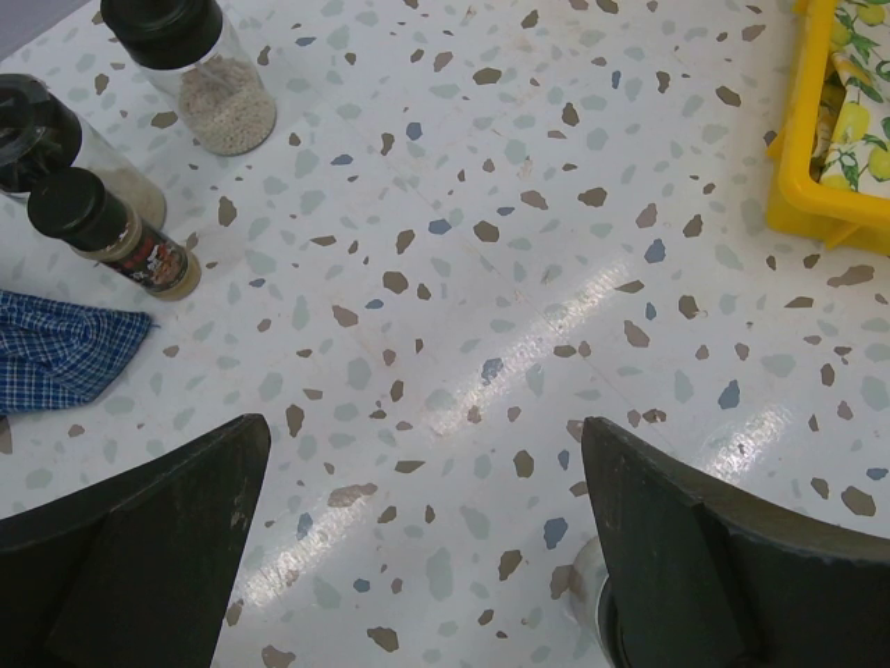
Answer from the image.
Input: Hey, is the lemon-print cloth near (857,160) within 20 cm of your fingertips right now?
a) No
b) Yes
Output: a
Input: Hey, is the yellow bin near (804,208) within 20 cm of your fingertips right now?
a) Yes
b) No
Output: b
